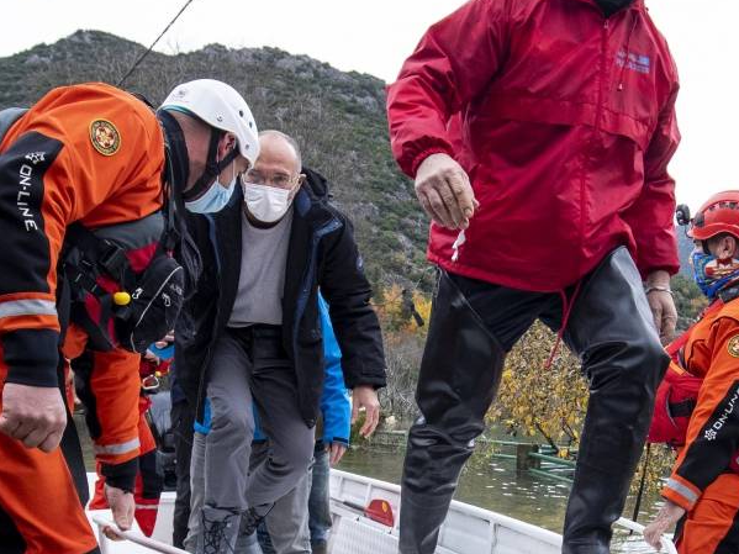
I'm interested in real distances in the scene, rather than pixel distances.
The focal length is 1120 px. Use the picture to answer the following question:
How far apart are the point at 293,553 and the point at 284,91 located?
62733 mm

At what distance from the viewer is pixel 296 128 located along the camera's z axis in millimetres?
46309

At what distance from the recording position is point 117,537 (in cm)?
398

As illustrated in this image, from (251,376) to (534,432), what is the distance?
48.0 ft

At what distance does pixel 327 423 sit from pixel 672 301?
2622 millimetres

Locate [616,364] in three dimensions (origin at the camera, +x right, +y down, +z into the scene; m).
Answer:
(0.81, 0.29, 3.61)

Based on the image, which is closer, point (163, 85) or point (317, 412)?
point (317, 412)

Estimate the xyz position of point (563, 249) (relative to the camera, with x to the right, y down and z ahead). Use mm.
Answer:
(631, -89, 3611)

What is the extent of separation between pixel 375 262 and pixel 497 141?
4057cm

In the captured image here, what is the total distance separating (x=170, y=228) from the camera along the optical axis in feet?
11.5

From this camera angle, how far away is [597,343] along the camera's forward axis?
3.66 m

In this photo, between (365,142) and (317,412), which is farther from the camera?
(365,142)

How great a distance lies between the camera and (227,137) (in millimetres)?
3592

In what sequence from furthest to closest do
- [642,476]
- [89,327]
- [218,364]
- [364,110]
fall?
[364,110]
[642,476]
[218,364]
[89,327]

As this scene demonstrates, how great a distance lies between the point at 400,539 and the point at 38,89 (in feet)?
261

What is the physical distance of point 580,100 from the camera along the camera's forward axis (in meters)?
3.62

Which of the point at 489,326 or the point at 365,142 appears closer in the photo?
the point at 489,326

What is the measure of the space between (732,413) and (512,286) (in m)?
1.05

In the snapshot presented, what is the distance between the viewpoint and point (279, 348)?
17.2 ft

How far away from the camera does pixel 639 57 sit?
3752 mm

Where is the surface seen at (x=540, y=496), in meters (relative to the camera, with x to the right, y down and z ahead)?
(2.37, 3.04, 15.21)

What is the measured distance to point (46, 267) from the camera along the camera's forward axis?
9.47ft

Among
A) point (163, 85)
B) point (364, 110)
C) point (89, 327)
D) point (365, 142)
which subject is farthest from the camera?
point (364, 110)
